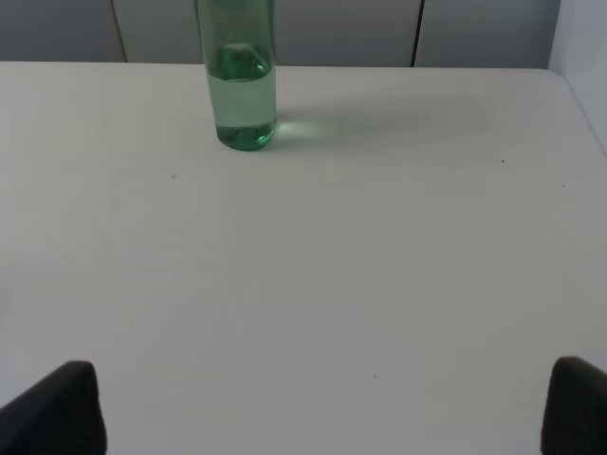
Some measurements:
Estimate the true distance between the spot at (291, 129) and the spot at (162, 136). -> 4.7 inches
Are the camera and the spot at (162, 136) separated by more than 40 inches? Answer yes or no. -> No
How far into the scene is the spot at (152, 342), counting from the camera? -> 15.2 inches
